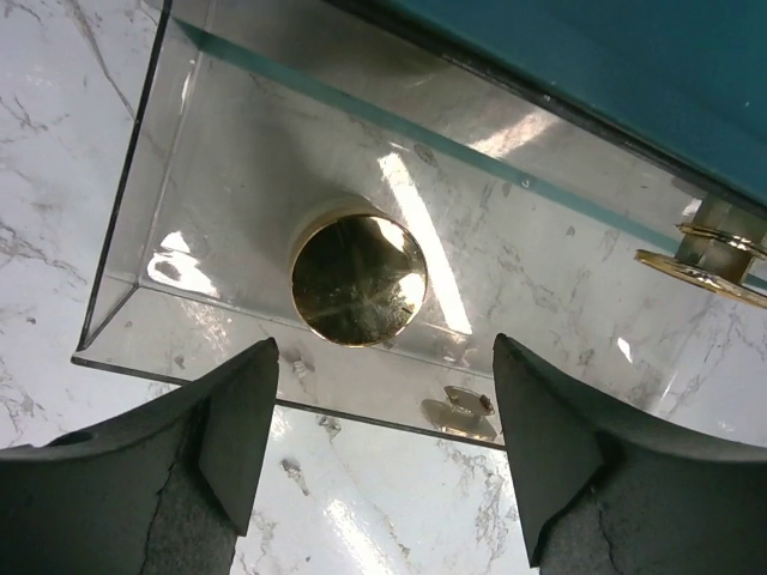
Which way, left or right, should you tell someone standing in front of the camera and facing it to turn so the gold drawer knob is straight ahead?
left
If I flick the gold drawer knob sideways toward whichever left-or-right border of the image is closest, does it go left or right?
right
